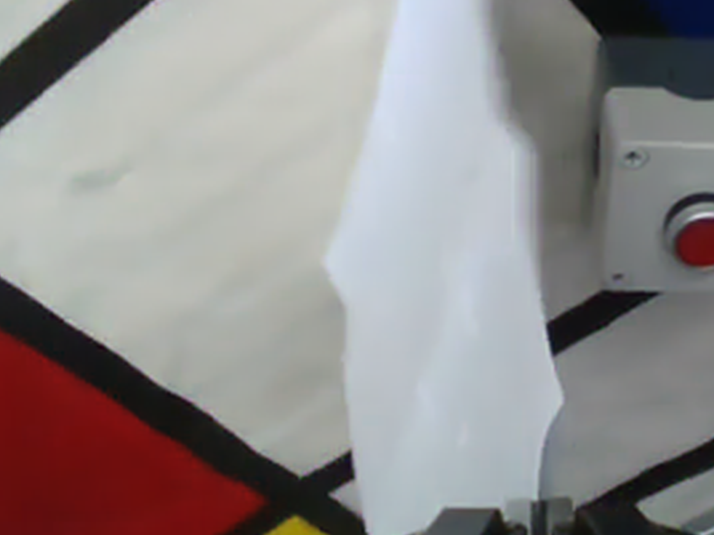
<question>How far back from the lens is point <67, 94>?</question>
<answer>Approx. 53 cm</answer>
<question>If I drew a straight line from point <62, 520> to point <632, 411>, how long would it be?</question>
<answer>Approx. 32 cm</answer>
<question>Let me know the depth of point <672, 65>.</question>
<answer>Approx. 47 cm</answer>
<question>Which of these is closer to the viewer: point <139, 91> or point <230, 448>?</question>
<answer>Point <139, 91></answer>
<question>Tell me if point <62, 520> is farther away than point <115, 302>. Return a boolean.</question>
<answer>True</answer>
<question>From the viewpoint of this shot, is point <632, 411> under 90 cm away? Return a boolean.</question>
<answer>True</answer>
